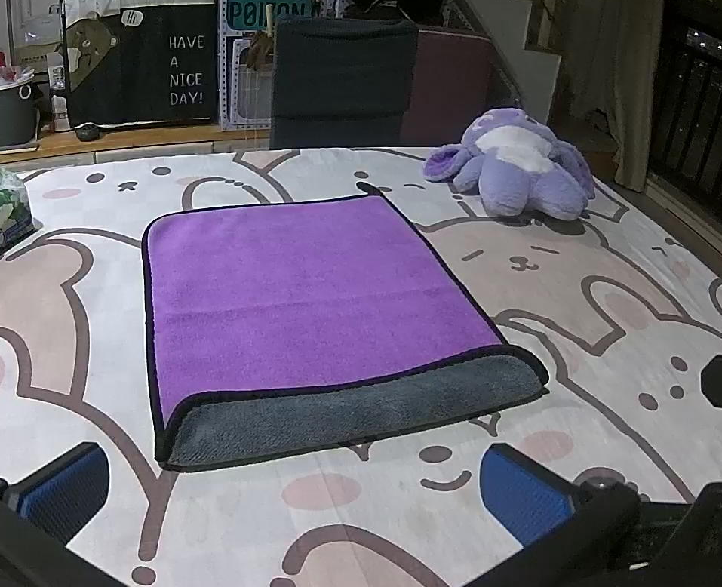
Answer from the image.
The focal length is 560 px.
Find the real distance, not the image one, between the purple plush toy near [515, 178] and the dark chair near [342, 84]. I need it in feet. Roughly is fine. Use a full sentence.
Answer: The Euclidean distance from the purple plush toy near [515, 178] to the dark chair near [342, 84] measures 3 feet.
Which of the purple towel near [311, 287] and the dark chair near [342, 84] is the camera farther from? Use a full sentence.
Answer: For the purple towel near [311, 287] versus the dark chair near [342, 84], the deeper object is the dark chair.
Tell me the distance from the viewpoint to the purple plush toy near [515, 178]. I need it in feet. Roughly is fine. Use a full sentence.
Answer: The purple plush toy near [515, 178] sits 2 feet from the camera.
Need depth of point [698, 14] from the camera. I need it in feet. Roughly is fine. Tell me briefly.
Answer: Point [698, 14] lies at roughly 8 feet from the camera.
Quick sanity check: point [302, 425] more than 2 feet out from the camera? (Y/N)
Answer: N.
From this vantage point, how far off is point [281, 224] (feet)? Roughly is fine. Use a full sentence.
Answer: In this image, the depth of point [281, 224] is roughly 2 feet.
